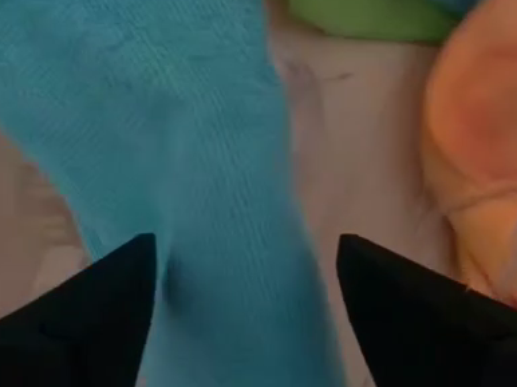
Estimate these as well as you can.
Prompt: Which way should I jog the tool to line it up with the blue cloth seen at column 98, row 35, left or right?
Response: left

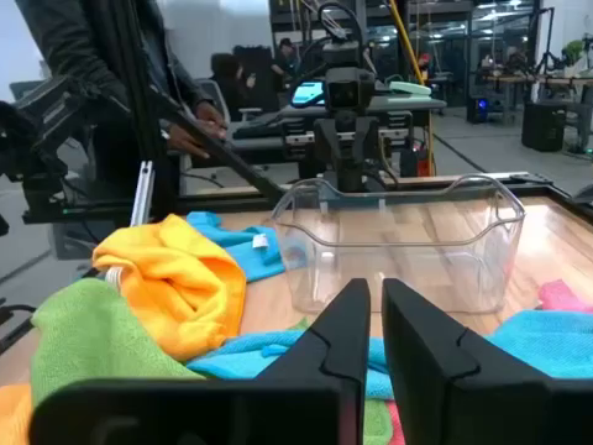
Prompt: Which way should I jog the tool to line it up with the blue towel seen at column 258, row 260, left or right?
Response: left

